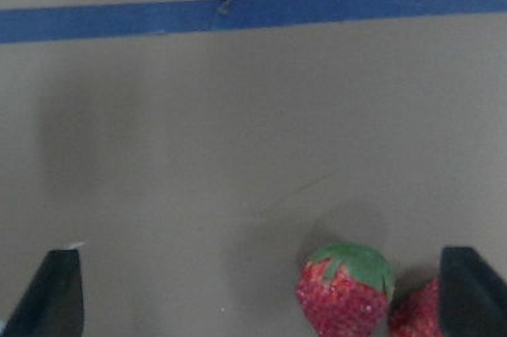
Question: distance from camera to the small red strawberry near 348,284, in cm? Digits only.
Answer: 19.6

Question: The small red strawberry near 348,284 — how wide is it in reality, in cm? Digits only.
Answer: 3.2

